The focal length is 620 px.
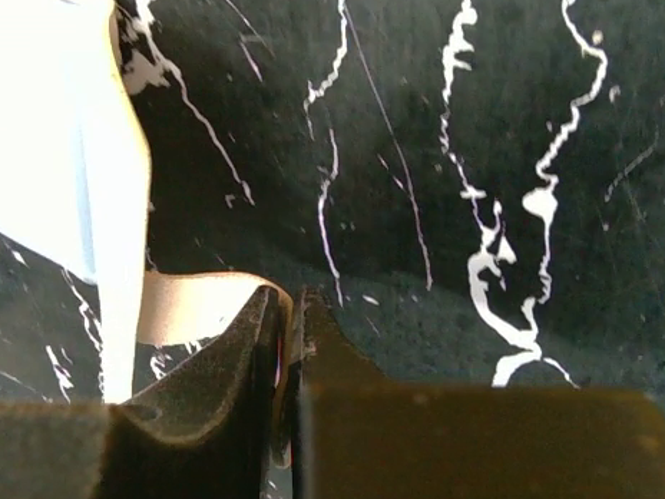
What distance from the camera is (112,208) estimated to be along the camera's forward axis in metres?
0.192

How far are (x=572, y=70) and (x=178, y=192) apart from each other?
0.119 m

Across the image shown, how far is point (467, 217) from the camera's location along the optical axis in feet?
0.477

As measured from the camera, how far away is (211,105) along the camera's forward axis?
0.165 m

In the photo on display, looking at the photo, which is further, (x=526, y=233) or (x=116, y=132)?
(x=116, y=132)

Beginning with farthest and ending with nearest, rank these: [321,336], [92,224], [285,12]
[92,224] → [285,12] → [321,336]

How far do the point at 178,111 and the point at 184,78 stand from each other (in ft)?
0.036

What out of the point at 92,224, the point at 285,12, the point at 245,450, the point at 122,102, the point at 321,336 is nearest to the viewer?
the point at 245,450

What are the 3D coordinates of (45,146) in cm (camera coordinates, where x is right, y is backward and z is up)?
(-9.8, -20.7, 3.5)

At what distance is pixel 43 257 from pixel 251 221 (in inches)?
4.66

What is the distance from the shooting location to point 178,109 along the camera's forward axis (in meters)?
0.172

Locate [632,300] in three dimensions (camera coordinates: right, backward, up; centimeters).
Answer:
(6.5, -13.7, -1.1)

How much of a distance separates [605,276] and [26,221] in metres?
0.207

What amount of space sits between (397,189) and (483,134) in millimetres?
26

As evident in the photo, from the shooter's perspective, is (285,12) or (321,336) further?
(285,12)

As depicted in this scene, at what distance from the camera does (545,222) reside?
137 millimetres

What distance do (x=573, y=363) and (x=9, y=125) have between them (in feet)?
0.639

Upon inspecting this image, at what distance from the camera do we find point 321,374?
0.089 m

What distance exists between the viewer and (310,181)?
0.533ft

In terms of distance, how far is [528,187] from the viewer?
134mm

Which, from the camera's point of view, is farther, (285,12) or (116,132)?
(116,132)

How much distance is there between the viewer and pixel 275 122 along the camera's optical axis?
0.518 feet

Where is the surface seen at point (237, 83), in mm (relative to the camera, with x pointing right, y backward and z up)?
(-25, -157, 42)
